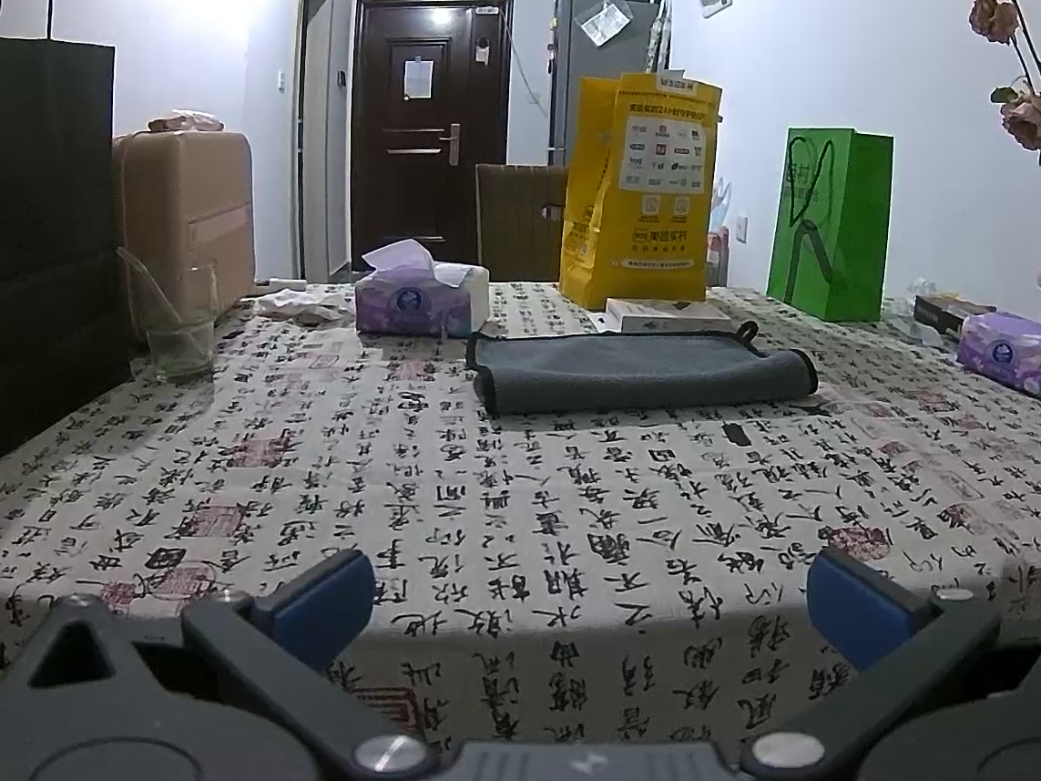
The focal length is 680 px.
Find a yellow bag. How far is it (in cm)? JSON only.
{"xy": [638, 193], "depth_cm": 82.4}
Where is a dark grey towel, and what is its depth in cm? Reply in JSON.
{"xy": [547, 375], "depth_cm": 53.5}
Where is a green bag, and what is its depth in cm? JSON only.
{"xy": [831, 247], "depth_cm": 88.4}
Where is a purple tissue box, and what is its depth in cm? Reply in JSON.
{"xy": [1033, 358], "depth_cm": 62.6}
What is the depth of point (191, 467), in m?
0.41
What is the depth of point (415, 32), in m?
4.44
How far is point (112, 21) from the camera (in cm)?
198.2
